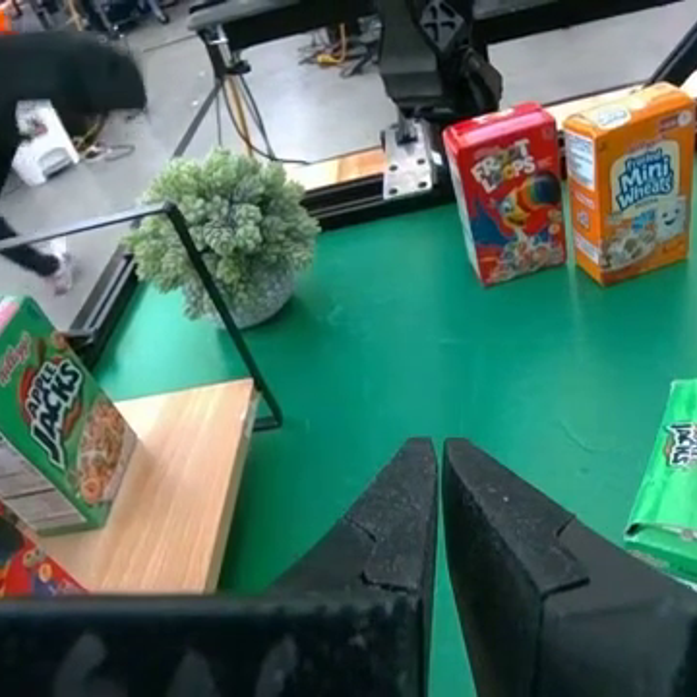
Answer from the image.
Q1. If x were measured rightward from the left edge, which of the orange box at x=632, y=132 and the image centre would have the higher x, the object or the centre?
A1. the object

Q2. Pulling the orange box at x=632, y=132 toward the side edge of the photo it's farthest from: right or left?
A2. left

